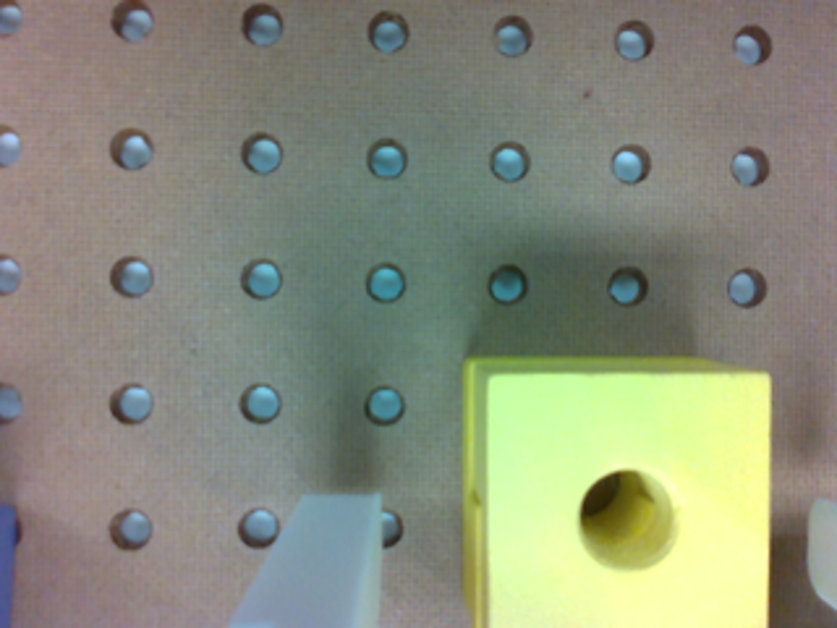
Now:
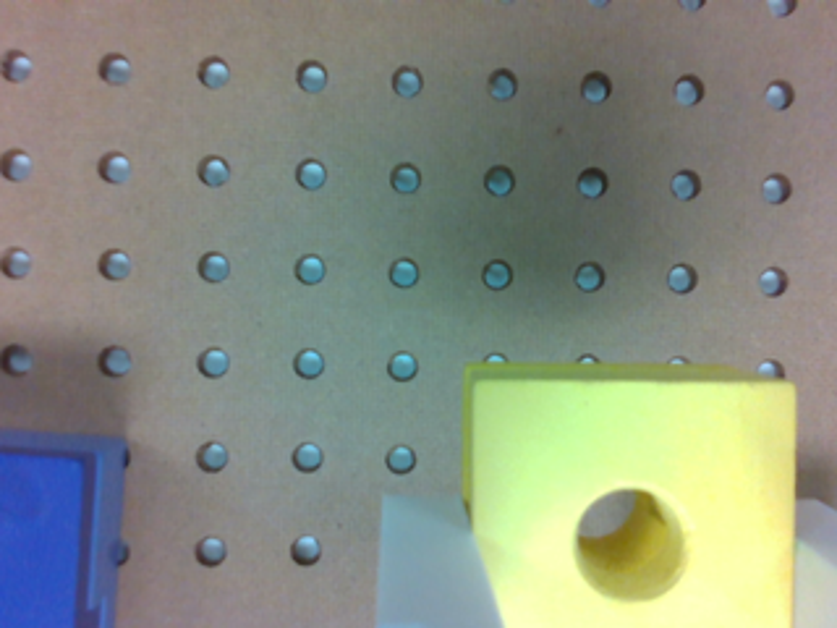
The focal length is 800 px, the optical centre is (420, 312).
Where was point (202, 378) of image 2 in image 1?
[117, 424]
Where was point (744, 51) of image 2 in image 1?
out of view
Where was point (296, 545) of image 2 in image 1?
out of view
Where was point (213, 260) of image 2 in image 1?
[131, 267]
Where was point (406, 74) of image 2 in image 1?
[386, 23]
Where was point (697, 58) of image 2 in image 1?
[761, 5]
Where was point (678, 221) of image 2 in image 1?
[741, 213]
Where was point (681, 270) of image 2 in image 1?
[745, 277]
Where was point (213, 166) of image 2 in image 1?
[131, 143]
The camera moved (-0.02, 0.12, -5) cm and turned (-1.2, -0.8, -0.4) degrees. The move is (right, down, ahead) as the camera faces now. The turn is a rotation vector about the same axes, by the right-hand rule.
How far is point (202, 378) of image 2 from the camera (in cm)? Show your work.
Match in image 1: (117, 424)
Lens distortion: small
Corrected for the turn = (117, 424) rotated by (1.2, 0.8, 0.4) degrees = (130, 404)
Shift in x = 130 - 202 = -72 px
Pixels from centre = 130 - 420 = -290 px
Depth = (focal length · move right - pixels from centre · move ahead) / shift = (800 · (-0.02) - (-290) · (-5)) / (-72) = (-16 - 1450) / (-72) = -1466 / (-72) = 20.4 cm
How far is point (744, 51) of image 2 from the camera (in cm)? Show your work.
Match in image 1: out of view, so can't triangulate
Estimated depth ≈ 21.3 cm
